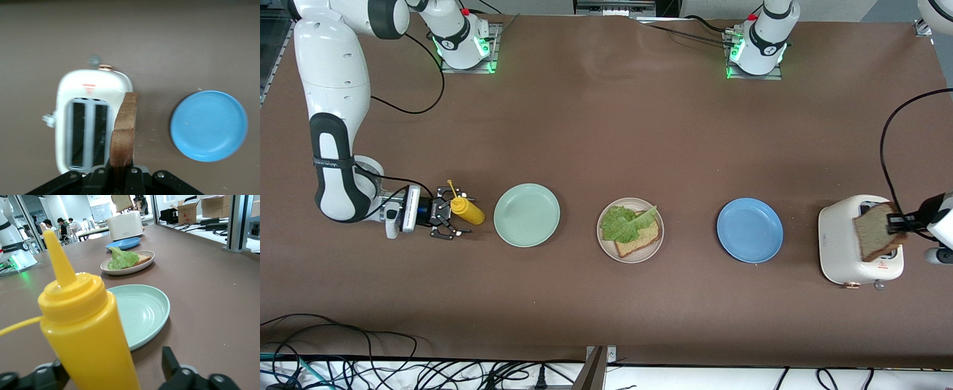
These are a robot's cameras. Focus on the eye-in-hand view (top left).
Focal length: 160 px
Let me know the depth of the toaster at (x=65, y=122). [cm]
Its depth is about 28.5 centimetres.
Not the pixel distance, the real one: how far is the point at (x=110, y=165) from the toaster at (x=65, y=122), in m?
~0.189 metres
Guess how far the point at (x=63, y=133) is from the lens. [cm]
The depth is 28.5 centimetres.
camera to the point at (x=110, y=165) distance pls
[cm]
12.6 centimetres, roughly.
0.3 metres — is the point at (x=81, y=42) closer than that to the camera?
no
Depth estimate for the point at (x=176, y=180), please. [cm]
10.4 centimetres, roughly.
